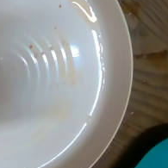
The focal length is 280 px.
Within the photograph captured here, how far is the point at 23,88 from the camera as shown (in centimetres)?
20.0

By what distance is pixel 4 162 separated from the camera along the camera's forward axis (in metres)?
0.203

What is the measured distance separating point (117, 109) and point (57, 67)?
5.4 centimetres

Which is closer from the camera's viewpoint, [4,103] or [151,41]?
[4,103]

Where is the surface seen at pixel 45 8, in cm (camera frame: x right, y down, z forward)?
(-2.7, -5.1, 19.1)

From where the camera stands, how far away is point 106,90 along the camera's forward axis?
8.48 inches

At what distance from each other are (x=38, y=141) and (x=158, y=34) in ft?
0.427

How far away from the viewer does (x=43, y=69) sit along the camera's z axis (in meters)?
0.202

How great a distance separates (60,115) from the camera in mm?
213

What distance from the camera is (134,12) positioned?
0.230 meters

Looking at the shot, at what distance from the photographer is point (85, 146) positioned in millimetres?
216

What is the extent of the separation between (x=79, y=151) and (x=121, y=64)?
0.237 ft

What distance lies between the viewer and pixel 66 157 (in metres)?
0.216

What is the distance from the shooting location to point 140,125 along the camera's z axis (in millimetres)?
259

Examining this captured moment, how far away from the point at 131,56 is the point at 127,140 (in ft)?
0.289

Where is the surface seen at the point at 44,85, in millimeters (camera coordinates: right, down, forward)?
(-30, 1, 205)

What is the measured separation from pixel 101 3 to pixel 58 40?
3.8 centimetres

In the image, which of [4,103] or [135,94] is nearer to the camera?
[4,103]

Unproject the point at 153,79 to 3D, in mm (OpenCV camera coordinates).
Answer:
(58, -3, 253)

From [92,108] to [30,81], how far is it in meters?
0.053

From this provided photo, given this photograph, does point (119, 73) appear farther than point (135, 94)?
No
